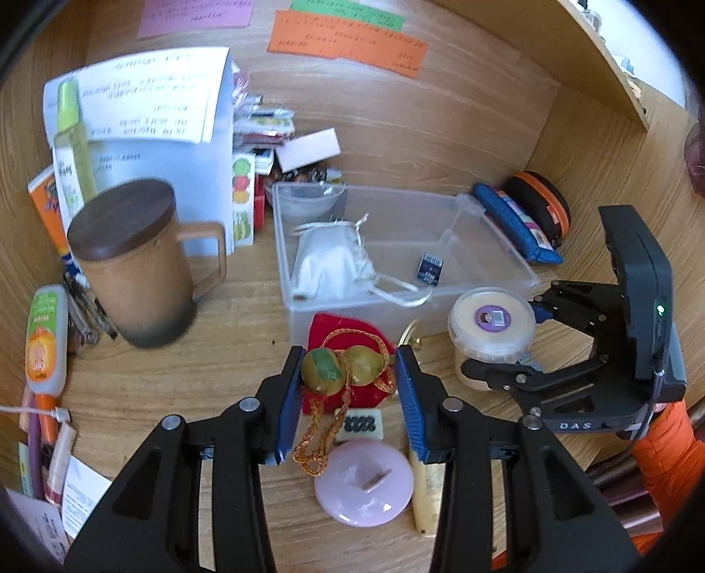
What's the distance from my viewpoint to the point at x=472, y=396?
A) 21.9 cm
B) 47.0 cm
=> A
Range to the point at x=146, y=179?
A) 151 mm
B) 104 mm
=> A
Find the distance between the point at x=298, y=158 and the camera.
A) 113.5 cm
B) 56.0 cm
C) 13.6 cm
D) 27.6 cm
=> D
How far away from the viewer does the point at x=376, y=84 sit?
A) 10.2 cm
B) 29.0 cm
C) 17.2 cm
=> B
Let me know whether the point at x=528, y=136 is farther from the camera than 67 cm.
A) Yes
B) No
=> B
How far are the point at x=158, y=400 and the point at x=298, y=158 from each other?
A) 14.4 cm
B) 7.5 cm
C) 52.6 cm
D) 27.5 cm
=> D
